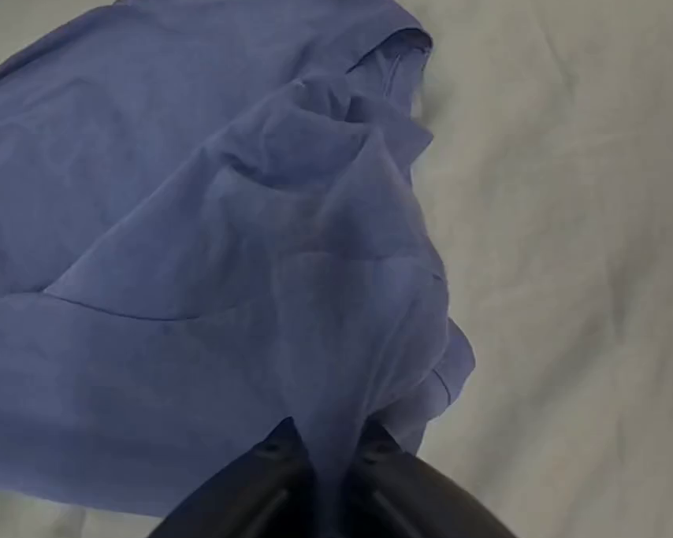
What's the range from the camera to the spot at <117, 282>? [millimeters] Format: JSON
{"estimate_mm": 205}
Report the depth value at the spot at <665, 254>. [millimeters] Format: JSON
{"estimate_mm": 170}
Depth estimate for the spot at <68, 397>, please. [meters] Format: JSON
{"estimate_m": 0.187}
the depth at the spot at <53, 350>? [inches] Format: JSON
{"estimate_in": 7.8}
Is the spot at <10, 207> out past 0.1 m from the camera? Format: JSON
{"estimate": true}
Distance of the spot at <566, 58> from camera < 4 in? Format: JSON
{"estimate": false}
